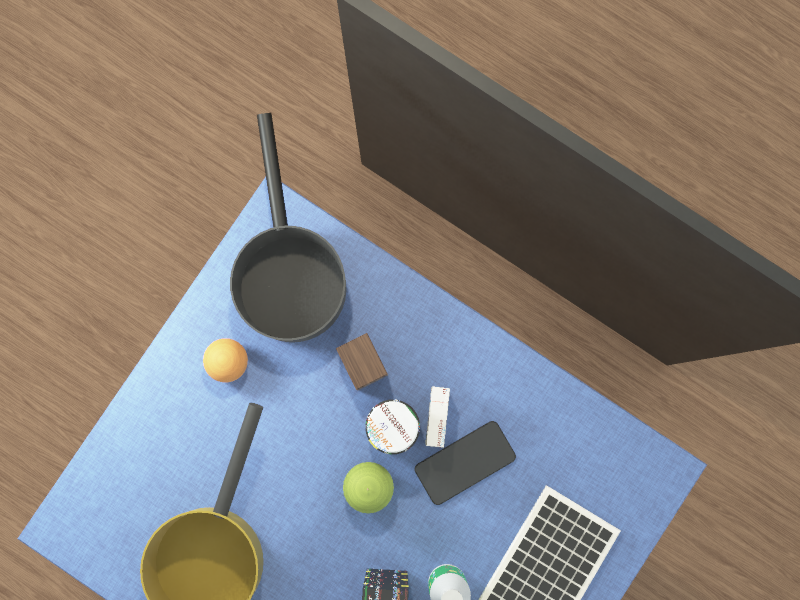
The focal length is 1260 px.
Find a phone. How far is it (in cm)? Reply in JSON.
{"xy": [465, 462], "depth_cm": 190.9}
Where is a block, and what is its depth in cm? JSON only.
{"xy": [361, 361], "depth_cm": 185.9}
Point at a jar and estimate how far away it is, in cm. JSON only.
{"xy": [392, 427], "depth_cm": 182.1}
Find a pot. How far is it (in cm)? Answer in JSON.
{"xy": [208, 543], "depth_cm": 190.2}
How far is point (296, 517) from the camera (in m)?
1.91
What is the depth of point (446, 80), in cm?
176.5
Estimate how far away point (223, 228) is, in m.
2.87
